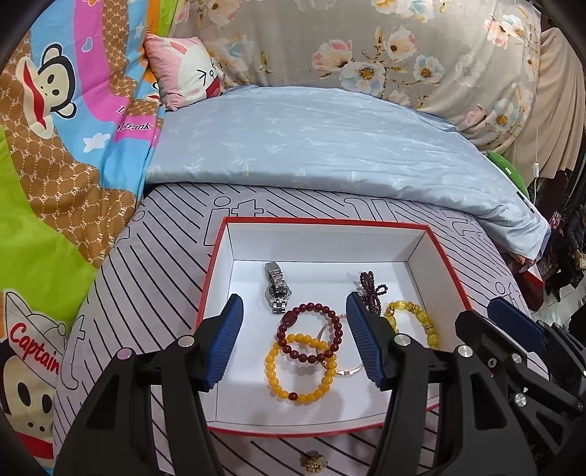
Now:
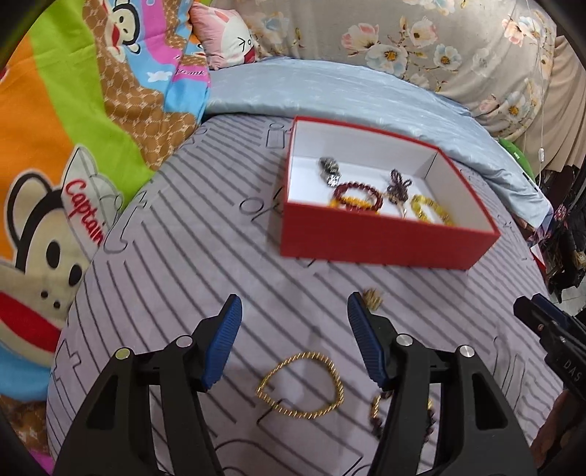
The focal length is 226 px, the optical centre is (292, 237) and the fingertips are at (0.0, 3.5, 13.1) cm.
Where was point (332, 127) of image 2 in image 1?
[277, 226]
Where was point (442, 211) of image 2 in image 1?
[425, 316]
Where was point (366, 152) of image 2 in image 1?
[327, 248]
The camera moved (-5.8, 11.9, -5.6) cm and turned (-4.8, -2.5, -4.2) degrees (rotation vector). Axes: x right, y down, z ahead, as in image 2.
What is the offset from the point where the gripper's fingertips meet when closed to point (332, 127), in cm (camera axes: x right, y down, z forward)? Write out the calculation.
Same point in image 1: (277, 226)
Lens distortion: too large to triangulate
Estimated depth ≈ 27.7 cm
Right of the camera ≈ 5.3 cm
Down from the camera ≈ -14.9 cm
Offset = (right, down, depth) − fingertips = (5.3, -14.9, 27.7) − (0.0, 3.5, 13.1) = (5.3, -18.4, 14.6) cm
Would the fingertips close on that exact spot? no
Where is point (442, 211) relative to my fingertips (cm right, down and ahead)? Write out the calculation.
Same point in image 1: (425, 316)
Lens distortion: too large to triangulate
Estimated depth ≈ 26.4 cm
Right of the camera ≈ 20.9 cm
Down from the camera ≈ -3.8 cm
Offset = (right, down, depth) − fingertips = (20.9, -3.8, 26.4) − (0.0, 3.5, 13.1) = (20.9, -7.3, 13.3) cm
Would the fingertips close on that exact spot? no
